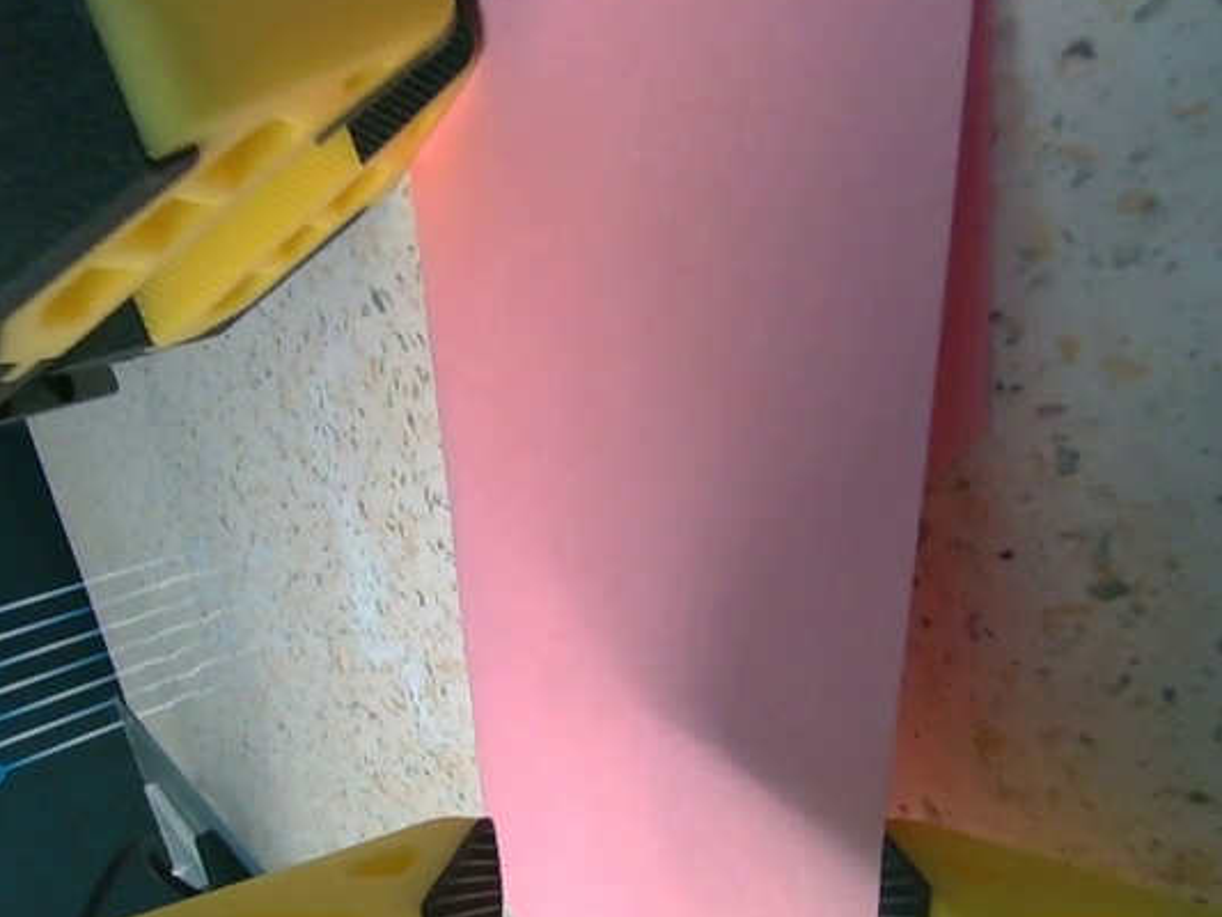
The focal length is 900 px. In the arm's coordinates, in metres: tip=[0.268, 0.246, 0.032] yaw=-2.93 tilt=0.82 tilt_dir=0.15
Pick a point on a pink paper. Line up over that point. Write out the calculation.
Pink paper: pixel (686, 179)
Where the gripper would land: (826, 753)
Offset right in the image ≈ -0.023 m
Offset up in the image ≈ 0.065 m
Image right, in the arm's axes = (cos(yaw), sin(yaw)) = (cos(-2.93), sin(-2.93)) = (-0.978, -0.210)
Image up, in the arm's axes = (-sin(yaw), cos(yaw)) = (0.210, -0.978)
Move = offset right × image right + offset up × image up = -0.023 × (-0.978, -0.210) + 0.065 × (0.210, -0.978) = (0.036, -0.059) m
Target = tip + move = (0.268, 0.246) + (0.036, -0.059) = (0.304, 0.187) m
Length of the move = √(0.036² + (-0.059)²) = 0.069 m
Lined up already (within 0.02 m)? 0.069 ≥ 0.02, so no
